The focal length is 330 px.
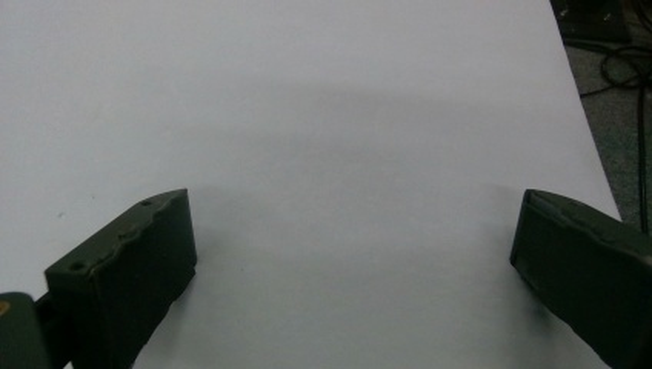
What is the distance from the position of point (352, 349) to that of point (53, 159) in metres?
0.120

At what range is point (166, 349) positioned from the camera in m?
0.091

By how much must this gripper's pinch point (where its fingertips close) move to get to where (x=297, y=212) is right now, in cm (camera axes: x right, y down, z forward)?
(-1.8, 0.1, -0.4)

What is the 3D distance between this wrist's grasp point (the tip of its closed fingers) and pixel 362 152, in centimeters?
2.1

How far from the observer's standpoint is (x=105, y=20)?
0.488 feet

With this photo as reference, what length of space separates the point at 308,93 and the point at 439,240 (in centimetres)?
7.2

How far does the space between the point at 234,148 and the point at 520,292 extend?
10.3 centimetres

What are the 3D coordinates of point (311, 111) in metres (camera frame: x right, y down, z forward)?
(-0.005, -0.028, 0.126)

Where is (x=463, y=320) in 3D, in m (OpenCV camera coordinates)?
(0.039, 0.038, 0.094)

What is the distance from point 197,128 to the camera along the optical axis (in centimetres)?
12.3

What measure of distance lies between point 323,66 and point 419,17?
0.052m

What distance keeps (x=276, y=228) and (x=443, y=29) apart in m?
0.113

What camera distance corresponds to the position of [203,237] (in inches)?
4.12

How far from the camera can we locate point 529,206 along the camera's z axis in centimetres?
8.2

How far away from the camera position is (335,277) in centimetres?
9.9

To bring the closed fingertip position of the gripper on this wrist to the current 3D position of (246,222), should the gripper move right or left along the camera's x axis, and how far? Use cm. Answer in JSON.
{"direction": "left", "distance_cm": 3.4}

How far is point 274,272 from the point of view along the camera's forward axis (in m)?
0.100

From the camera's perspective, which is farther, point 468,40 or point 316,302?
point 468,40

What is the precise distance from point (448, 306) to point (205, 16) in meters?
0.153

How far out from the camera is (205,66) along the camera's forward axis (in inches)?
5.37

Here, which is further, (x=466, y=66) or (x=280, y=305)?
(x=466, y=66)

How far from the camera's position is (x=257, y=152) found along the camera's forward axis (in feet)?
0.387

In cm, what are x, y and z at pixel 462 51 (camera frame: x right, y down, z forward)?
(5.8, -5.6, 14.0)

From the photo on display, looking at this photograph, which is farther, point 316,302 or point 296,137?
point 296,137

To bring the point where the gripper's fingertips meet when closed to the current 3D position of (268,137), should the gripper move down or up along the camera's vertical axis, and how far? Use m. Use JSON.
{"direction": "up", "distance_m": 0.026}
